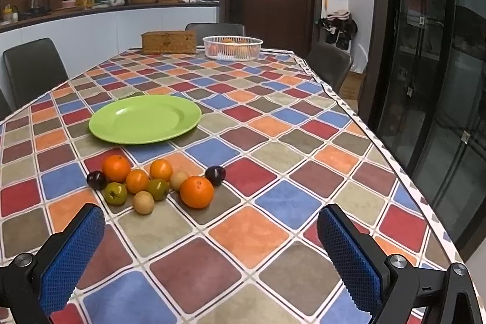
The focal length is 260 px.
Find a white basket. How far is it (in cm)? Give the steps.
Pixel: (220, 48)
Opposite edges: (204, 48), (260, 48)
Apparent size = 260 − 204 = 56 px
Actual size ≈ 23.8 cm
Distance = focal length × actual size ÷ apparent size = 260 × 23.8 ÷ 56 = 110.5 cm
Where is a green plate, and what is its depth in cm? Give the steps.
Pixel: (145, 118)
Opposite edges: (89, 123), (201, 115)
Apparent size = √((201 − 89)² + (123 − 115)²) = 112 px
Actual size ≈ 22.0 cm
Distance = focal length × actual size ÷ apparent size = 260 × 22.0 ÷ 112 = 51.1 cm
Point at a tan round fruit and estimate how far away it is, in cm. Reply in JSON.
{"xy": [143, 201], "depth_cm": 28.4}
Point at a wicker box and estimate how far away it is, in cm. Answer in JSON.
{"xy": [175, 40], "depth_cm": 113.8}
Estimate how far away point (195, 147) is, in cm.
43.1
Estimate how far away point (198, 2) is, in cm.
202.9
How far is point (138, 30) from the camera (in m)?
2.11
